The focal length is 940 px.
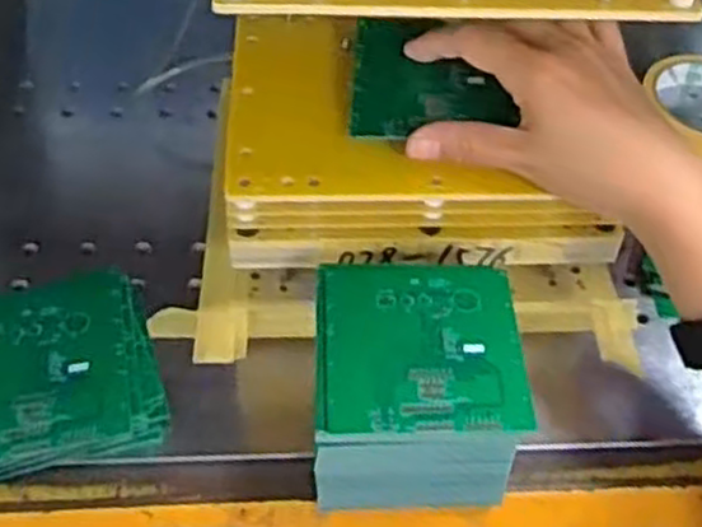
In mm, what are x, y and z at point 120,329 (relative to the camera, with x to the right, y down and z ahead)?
(-108, 29, 454)

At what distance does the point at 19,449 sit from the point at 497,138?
246 millimetres

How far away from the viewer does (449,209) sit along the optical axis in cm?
45.8

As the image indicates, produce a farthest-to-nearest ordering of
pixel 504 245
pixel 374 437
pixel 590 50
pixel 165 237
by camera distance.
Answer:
pixel 165 237 > pixel 504 245 > pixel 590 50 > pixel 374 437

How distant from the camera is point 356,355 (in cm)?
39.3

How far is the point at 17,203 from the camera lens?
1.749 ft

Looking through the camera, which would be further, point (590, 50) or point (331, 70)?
point (331, 70)

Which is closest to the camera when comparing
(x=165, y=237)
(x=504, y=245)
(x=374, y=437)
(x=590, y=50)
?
(x=374, y=437)

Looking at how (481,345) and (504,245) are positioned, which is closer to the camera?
(481,345)

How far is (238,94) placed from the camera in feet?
1.549

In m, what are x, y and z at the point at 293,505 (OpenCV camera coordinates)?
(-0.025, 0.105, 0.431)

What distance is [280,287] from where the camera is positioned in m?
0.499

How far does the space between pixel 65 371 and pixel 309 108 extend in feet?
0.555

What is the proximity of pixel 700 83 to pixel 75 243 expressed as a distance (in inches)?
16.70

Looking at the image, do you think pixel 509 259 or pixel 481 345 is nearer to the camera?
pixel 481 345

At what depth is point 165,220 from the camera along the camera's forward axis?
0.537 meters

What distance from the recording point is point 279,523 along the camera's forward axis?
433 millimetres

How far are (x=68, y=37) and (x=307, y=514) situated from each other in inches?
14.66

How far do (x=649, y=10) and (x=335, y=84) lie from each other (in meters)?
0.176

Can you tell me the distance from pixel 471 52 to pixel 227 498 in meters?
0.229

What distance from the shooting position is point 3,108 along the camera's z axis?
0.583 meters

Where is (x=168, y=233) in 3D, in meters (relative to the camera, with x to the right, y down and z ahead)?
(-0.101, -0.018, 0.531)

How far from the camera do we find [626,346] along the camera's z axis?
48.7 centimetres
